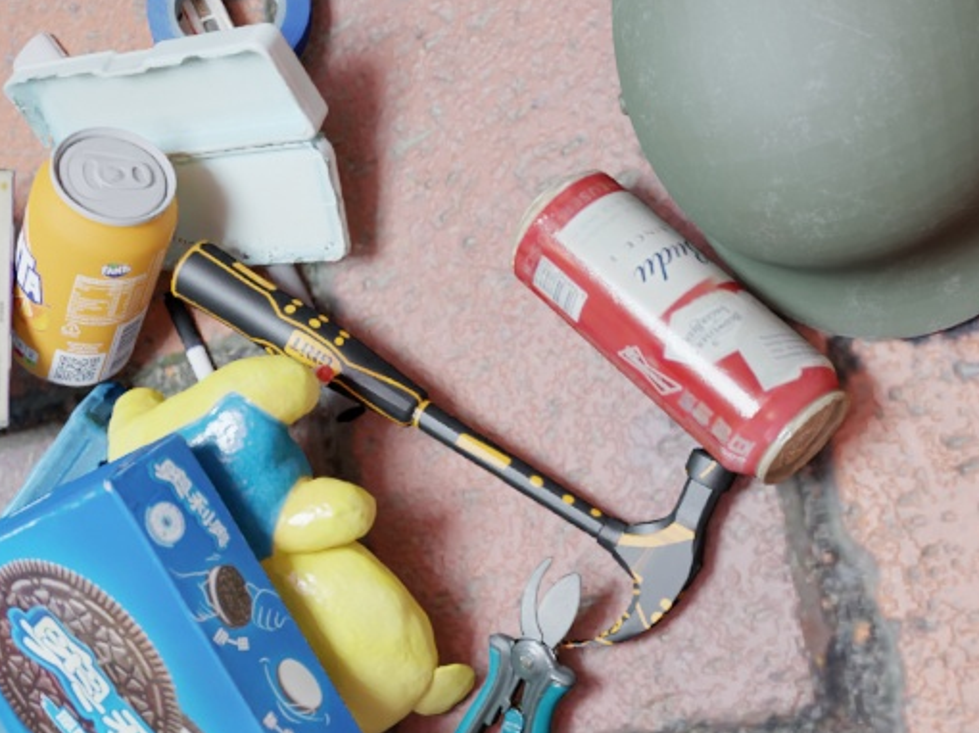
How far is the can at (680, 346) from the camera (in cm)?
82.5
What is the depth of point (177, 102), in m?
0.946
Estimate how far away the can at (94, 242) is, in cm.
97.2
